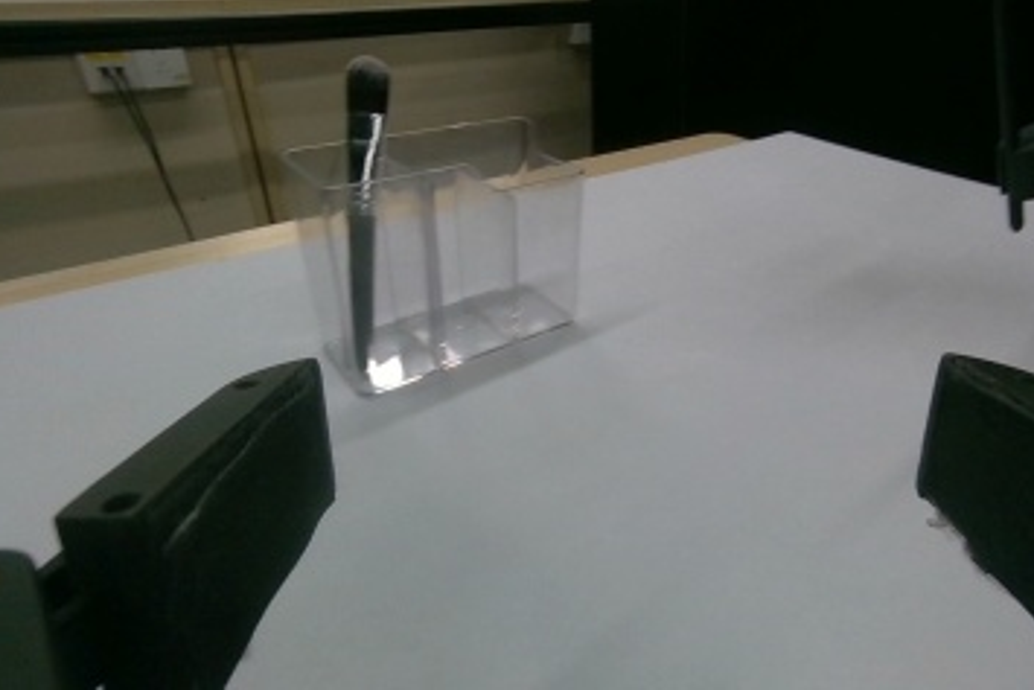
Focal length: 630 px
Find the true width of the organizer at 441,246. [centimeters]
13 centimeters.
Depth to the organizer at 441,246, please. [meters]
0.28 meters.
